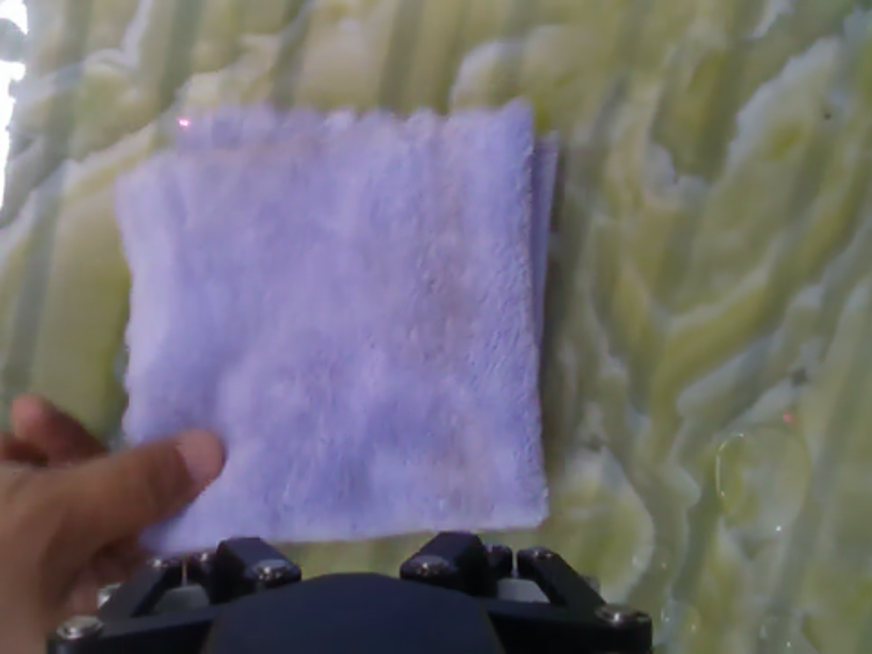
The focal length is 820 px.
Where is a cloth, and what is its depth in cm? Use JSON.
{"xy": [335, 235], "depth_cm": 29.7}
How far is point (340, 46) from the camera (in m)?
0.305
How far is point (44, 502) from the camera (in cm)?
22.3
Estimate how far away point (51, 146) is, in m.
0.314
